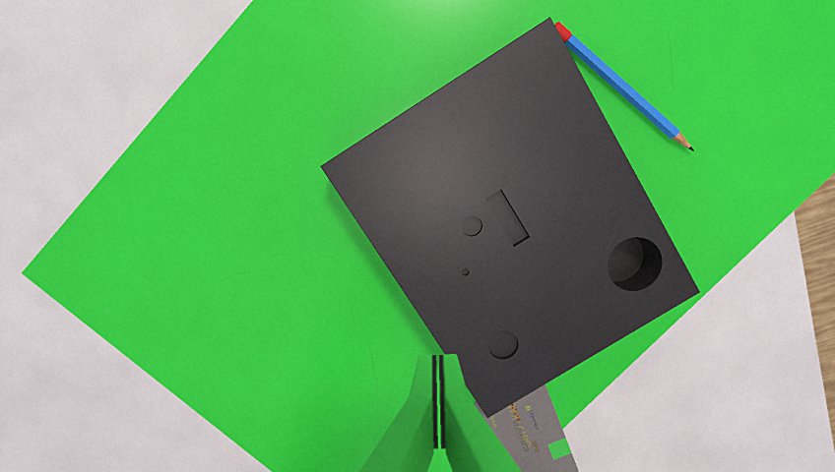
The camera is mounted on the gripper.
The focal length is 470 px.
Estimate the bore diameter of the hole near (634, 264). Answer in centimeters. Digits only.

3.4

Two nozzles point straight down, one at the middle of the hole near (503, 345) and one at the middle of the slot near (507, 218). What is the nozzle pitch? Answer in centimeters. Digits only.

8.0

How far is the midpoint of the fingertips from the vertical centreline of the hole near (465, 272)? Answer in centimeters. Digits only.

2.7

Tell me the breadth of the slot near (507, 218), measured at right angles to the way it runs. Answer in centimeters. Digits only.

1.1

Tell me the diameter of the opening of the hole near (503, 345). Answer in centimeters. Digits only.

1.9

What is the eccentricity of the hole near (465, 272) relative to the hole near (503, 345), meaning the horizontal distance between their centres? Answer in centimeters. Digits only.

5.3

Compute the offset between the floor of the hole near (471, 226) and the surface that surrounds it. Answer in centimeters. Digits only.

0.4

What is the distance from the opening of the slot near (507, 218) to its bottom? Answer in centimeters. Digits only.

0.5

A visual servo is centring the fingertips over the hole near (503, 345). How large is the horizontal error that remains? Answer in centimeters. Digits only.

6.9

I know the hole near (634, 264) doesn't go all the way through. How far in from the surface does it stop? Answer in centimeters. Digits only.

2.3

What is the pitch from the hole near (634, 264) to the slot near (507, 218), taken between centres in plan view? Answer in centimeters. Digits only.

8.5

